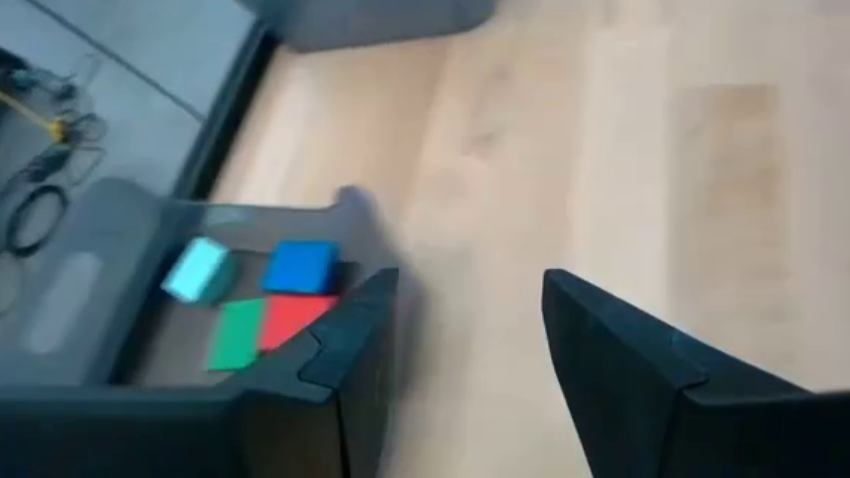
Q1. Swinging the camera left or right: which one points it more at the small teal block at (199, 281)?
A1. left

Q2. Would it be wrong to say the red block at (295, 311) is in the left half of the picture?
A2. no

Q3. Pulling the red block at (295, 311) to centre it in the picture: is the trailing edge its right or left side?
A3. left

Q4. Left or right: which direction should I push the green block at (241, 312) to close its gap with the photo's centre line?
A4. right

